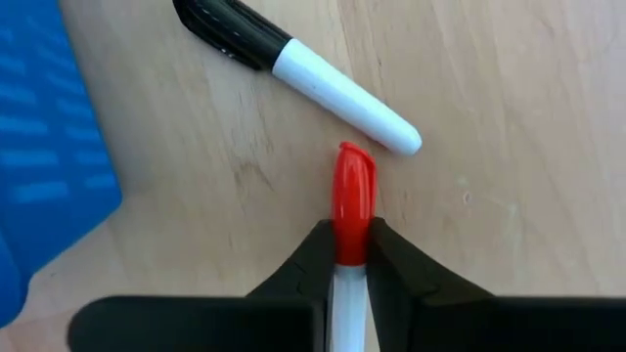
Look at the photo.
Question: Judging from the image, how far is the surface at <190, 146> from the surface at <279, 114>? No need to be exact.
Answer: About 31 millimeters

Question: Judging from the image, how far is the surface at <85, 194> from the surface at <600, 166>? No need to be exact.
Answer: About 162 millimeters

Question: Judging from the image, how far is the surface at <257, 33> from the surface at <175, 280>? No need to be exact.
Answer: About 84 millimeters

